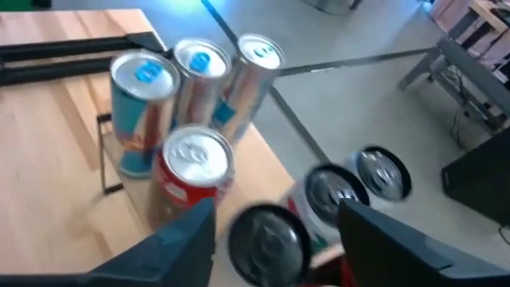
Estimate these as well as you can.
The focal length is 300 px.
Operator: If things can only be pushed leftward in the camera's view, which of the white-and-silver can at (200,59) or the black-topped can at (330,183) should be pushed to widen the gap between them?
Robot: the white-and-silver can
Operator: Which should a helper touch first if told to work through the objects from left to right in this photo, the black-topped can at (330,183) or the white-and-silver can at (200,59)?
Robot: the white-and-silver can
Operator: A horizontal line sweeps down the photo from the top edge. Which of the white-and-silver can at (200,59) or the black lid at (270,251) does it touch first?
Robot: the white-and-silver can
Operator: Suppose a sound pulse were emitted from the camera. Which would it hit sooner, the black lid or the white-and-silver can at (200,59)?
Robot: the black lid
